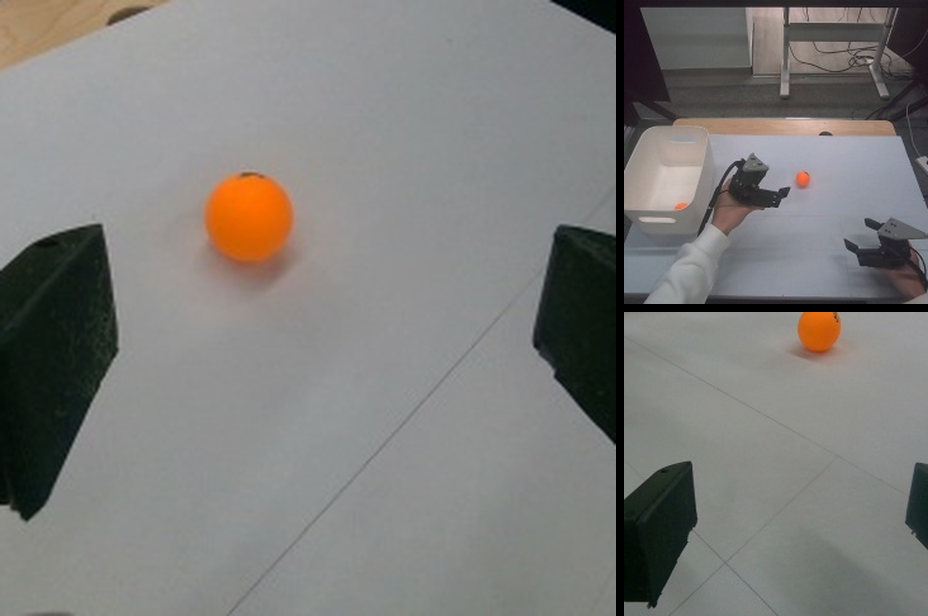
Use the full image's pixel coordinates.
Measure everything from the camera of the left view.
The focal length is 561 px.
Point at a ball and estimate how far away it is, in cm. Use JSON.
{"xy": [248, 217], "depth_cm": 24.0}
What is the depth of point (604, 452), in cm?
23.5
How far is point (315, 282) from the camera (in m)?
0.266
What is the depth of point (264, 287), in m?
0.261
